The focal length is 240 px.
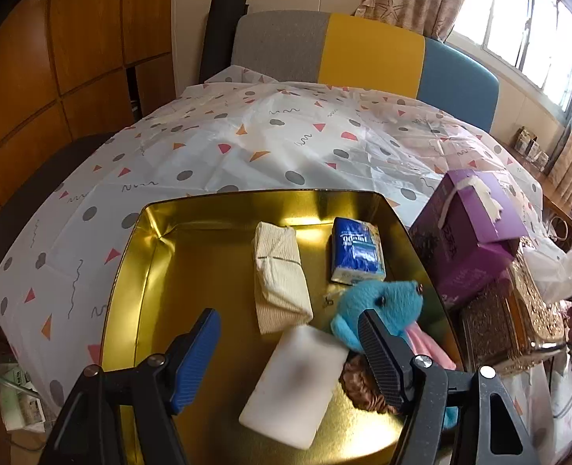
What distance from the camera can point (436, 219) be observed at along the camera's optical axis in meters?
0.21

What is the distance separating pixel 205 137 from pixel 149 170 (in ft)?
0.41

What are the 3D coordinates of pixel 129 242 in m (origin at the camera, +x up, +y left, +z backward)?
(-0.007, 0.151, -0.198)

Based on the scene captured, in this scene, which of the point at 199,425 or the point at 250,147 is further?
the point at 250,147

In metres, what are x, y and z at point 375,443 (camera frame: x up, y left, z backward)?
(-0.173, -0.075, -0.131)

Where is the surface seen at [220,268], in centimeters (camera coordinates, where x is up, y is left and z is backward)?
(-3.8, 6.9, -24.5)

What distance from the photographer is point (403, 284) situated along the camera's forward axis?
0.16m

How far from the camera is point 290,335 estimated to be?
182 mm

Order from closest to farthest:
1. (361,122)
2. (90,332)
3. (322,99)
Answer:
(90,332)
(361,122)
(322,99)

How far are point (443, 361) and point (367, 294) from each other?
83 mm

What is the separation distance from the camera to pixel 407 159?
19.59 inches

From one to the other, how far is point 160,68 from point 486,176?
1.45 meters

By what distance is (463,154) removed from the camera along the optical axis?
48.4 centimetres

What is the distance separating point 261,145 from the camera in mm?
398

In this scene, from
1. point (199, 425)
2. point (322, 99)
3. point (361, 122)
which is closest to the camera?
point (199, 425)

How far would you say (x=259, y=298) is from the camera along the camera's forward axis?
0.20m

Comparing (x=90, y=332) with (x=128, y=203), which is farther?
(x=128, y=203)

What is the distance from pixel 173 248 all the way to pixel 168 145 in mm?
258

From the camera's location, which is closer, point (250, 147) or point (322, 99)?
point (250, 147)

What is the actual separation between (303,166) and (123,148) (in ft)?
1.37

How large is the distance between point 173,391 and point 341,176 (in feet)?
1.17

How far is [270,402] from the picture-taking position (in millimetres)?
143

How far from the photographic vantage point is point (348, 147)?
451mm
